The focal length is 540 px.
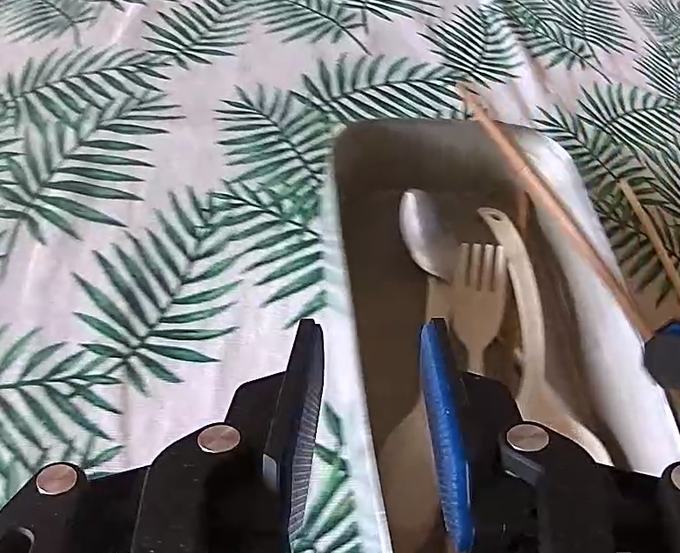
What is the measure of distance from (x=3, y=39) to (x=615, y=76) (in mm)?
489

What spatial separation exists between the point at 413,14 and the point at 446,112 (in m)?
0.114

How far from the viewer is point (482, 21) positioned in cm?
39.4

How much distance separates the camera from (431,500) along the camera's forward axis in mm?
196

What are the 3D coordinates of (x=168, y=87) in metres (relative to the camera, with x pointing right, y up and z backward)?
(-0.108, 0.114, -0.307)

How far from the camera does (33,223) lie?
0.808 ft

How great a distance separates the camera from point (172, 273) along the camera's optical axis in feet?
0.806

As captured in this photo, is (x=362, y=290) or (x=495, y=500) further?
(x=362, y=290)

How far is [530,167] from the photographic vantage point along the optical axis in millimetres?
255

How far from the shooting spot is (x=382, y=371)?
23.1 cm

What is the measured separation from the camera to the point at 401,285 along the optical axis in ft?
0.837

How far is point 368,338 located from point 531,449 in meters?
0.158

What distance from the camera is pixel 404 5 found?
1.267 ft

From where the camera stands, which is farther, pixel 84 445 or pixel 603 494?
pixel 84 445

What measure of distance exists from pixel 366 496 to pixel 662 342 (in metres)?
0.108

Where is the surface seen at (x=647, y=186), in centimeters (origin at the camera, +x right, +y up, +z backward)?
(21.0, 5.6, -32.2)

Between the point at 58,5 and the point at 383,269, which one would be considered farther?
the point at 58,5
